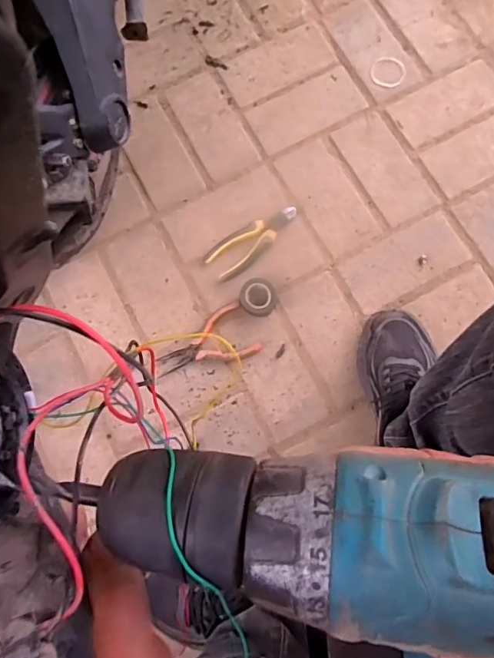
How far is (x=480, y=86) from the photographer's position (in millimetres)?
775

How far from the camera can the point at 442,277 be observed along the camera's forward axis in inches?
28.13

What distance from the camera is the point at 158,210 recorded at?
0.749m

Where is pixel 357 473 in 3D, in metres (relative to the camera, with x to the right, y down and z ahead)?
(0.032, 0.041, 0.140)

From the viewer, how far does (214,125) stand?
773 millimetres

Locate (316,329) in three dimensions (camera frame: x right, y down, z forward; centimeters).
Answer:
(10.0, 0.0, 70.5)

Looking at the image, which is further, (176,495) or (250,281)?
(250,281)

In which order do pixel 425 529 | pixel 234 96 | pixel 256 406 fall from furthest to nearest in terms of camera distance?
1. pixel 234 96
2. pixel 256 406
3. pixel 425 529

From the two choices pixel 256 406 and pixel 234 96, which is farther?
pixel 234 96

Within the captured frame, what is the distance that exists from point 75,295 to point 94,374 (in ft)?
0.414

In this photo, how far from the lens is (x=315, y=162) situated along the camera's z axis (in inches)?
30.01

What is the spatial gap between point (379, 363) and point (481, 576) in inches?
20.79

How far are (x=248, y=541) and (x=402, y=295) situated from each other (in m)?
0.627

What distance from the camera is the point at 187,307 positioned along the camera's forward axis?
71.6cm

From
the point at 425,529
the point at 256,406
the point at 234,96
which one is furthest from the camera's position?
the point at 234,96

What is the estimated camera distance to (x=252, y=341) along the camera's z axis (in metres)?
0.699

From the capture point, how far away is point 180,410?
27.57 inches

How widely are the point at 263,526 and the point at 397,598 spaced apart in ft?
0.125

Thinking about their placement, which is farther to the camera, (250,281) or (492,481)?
(250,281)

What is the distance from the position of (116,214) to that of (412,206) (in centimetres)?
45.5

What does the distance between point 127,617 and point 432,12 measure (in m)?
0.949

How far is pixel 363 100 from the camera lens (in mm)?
780

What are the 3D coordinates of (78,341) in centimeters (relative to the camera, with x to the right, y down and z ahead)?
(-24.6, 1.8, 70.8)
